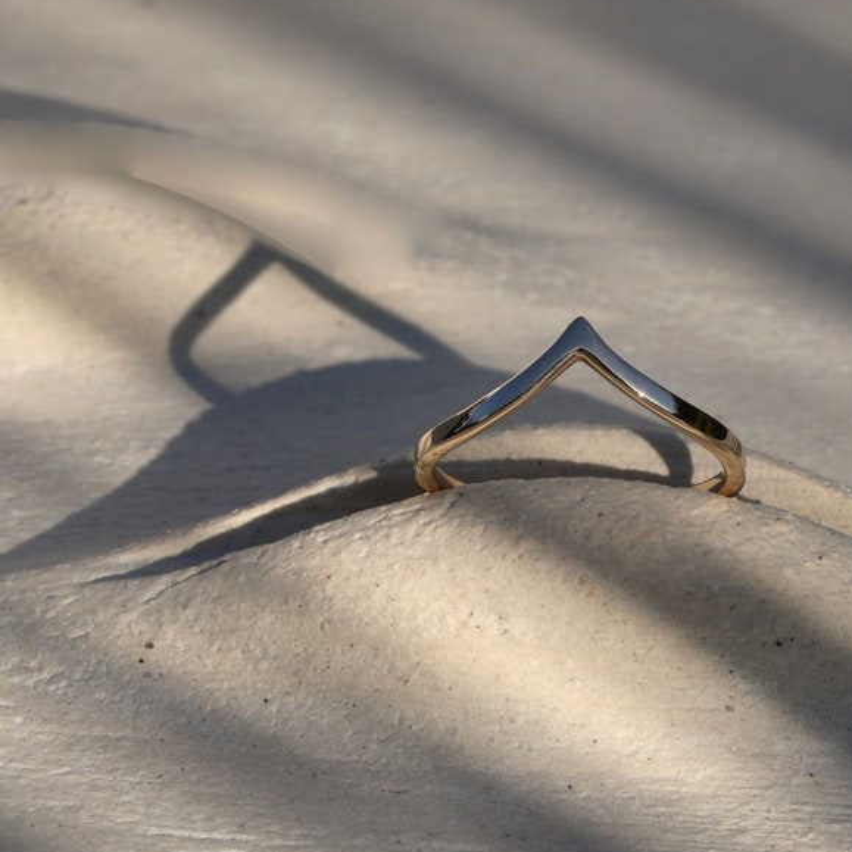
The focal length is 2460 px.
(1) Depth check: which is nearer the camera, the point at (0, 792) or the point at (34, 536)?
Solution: the point at (0, 792)
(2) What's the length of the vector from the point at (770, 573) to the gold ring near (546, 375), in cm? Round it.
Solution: about 2 cm
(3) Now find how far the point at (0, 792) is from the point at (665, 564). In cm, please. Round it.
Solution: about 4 cm
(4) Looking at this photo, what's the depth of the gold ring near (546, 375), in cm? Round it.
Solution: about 15 cm
